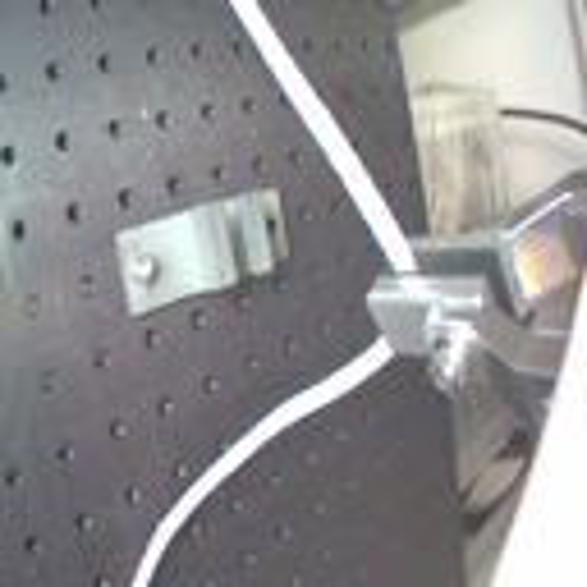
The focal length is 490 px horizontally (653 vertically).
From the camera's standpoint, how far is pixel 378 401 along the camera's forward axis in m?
0.301

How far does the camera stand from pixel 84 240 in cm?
19.9

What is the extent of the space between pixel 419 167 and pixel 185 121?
174 mm

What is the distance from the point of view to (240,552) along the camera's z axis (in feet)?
0.790

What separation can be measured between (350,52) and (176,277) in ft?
0.525

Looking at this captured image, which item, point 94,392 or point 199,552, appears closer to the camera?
point 94,392

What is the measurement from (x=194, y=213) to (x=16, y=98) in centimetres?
8.9

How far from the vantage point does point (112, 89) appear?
20.6cm

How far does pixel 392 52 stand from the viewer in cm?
31.8

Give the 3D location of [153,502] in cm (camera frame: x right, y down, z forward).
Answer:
(-6.4, 7.2, 21.4)

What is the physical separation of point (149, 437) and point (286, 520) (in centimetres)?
8.8

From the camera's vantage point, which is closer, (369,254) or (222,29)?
(222,29)

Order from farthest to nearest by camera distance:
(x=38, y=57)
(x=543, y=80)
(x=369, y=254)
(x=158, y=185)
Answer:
(x=543, y=80) → (x=369, y=254) → (x=158, y=185) → (x=38, y=57)

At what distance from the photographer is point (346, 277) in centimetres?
28.7

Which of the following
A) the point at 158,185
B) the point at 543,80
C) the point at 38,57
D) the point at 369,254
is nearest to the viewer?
the point at 38,57

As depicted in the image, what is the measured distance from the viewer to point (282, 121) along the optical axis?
261 millimetres

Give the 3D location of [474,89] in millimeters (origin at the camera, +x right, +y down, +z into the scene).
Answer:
(264, -224, 644)

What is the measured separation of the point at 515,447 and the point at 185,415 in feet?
2.228

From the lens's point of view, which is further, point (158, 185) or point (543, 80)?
point (543, 80)

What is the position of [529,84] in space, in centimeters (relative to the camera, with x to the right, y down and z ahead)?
(39.2, -26.1, 71.2)

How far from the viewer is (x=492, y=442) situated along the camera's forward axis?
27.73 inches

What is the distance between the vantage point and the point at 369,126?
30.2 centimetres
